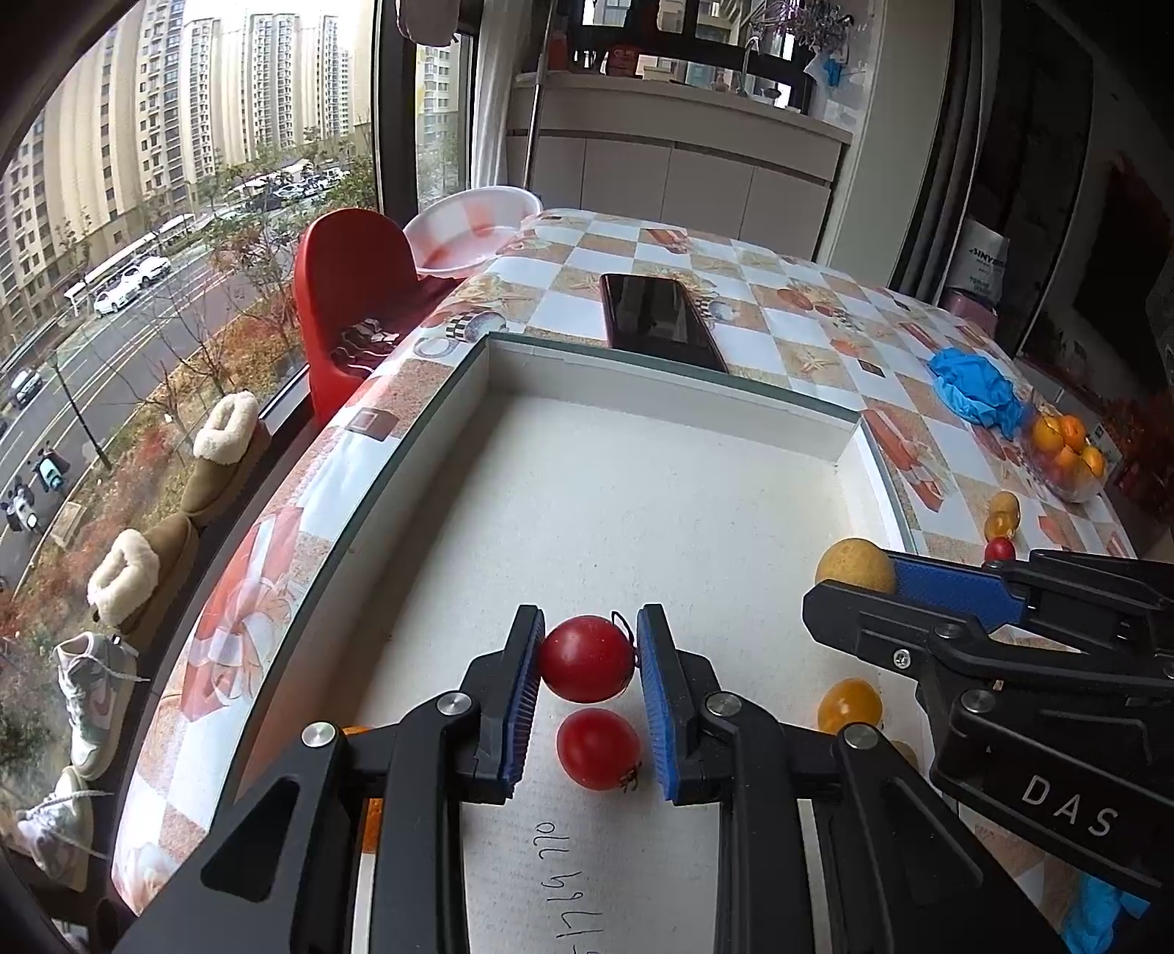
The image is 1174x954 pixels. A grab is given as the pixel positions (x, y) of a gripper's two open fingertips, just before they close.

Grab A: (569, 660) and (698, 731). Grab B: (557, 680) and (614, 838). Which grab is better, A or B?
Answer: B

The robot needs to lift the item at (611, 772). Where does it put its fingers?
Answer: [[528, 716], [665, 794]]

